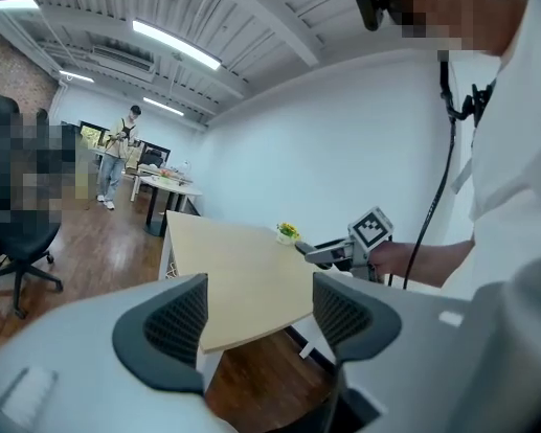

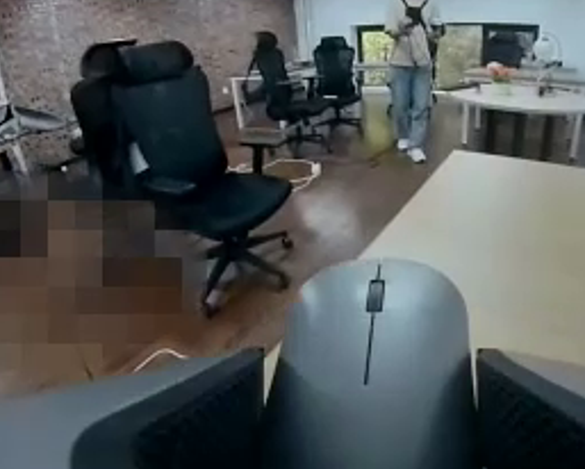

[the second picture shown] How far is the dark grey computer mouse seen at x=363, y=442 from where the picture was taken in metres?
approximately 0.08 m

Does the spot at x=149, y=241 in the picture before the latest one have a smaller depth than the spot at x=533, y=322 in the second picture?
no

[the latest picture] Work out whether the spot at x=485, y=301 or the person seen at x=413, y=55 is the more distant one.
the person seen at x=413, y=55

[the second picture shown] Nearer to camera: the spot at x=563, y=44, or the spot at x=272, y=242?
the spot at x=272, y=242

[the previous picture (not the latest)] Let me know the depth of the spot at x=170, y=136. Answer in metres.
approximately 4.88 m

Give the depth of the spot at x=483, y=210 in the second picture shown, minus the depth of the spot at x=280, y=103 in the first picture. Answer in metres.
-1.28 m

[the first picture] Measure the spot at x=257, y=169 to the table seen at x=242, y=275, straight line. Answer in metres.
approximately 1.68 m

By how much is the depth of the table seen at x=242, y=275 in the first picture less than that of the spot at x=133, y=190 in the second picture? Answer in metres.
1.18 m

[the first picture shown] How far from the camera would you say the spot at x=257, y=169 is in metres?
approximately 2.08 m

